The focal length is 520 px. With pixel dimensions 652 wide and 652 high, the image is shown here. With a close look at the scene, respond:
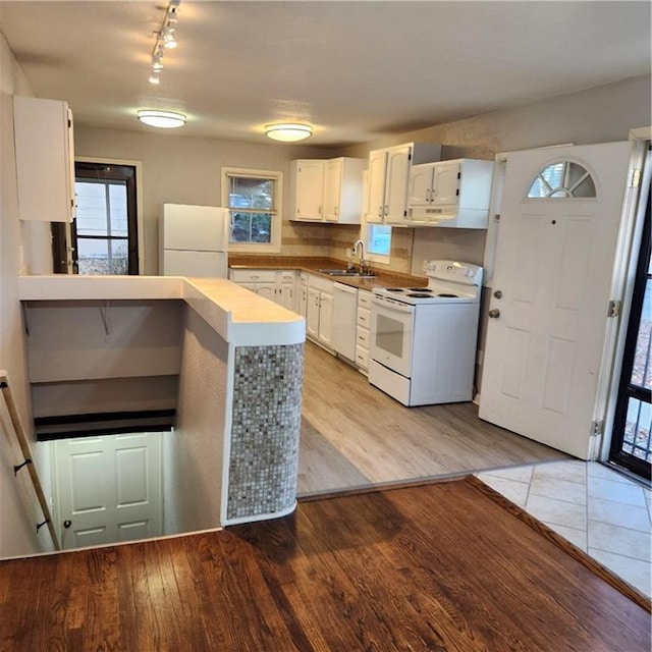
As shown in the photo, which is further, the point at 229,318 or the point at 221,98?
the point at 221,98

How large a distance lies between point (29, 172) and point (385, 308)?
2757 mm

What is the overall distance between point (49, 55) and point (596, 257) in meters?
3.51

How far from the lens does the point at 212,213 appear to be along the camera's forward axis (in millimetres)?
6004

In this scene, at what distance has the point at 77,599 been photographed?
1.84 meters

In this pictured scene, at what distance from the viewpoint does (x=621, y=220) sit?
9.94ft

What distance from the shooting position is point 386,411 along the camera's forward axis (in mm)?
4086

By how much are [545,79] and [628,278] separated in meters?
1.30

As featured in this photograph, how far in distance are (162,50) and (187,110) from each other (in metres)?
1.88

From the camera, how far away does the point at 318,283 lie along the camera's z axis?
5.95m

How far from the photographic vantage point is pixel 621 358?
10.6ft

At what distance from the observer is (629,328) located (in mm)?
3201

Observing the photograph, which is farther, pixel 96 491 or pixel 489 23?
pixel 96 491

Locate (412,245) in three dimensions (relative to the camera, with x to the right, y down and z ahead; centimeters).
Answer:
(87, -82, 530)

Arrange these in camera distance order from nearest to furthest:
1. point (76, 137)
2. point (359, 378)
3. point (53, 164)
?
point (53, 164), point (359, 378), point (76, 137)

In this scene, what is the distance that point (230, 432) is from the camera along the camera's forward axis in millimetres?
2271

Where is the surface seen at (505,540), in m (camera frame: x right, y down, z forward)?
(0.81, 0.97, 2.35)

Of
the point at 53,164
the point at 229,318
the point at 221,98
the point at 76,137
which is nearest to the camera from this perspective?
the point at 229,318

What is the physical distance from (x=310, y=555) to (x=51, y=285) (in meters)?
2.45

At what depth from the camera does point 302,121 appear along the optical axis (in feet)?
16.2

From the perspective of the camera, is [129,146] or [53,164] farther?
[129,146]

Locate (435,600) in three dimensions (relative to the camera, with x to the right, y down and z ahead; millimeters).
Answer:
(404, 1014, 1928)

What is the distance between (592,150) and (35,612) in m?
3.56
